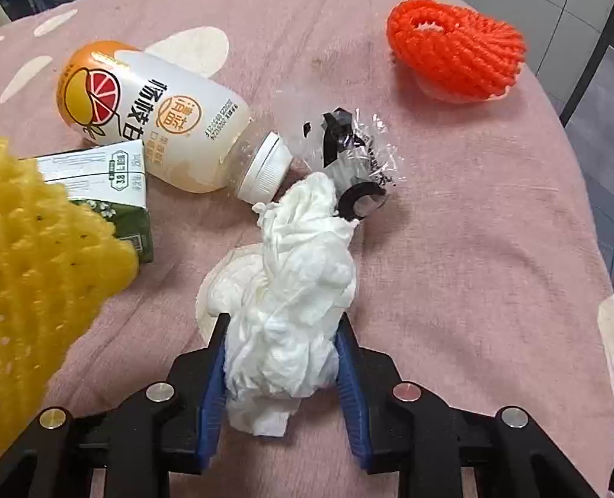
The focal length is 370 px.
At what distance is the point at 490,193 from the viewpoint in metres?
0.159

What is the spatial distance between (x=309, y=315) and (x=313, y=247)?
0.019m

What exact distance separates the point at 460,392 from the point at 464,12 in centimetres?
20.1

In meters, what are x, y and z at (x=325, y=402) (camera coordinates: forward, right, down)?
(0.123, 0.007, 0.055)

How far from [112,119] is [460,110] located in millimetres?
185

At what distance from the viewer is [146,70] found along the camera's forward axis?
0.155m

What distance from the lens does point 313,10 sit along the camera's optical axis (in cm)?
24.2

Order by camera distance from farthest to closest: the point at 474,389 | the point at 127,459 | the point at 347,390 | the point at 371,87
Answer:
the point at 371,87 → the point at 474,389 → the point at 347,390 → the point at 127,459

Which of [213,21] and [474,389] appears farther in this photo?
[213,21]

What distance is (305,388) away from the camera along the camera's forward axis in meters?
0.096

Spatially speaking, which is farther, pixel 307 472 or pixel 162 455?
pixel 307 472

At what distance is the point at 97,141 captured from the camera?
0.552 feet

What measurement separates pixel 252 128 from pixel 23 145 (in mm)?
174

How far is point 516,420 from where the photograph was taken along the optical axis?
66mm

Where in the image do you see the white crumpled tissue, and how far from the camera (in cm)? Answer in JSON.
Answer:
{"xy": [293, 290], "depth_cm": 9.7}

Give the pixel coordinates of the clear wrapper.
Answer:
(343, 142)

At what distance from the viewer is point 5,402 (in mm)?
58

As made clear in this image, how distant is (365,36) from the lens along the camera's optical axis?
0.221 meters

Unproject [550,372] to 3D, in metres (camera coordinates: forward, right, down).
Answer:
(0.113, 0.095, 0.049)

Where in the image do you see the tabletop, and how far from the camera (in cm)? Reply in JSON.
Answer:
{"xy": [491, 267], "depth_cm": 14.4}
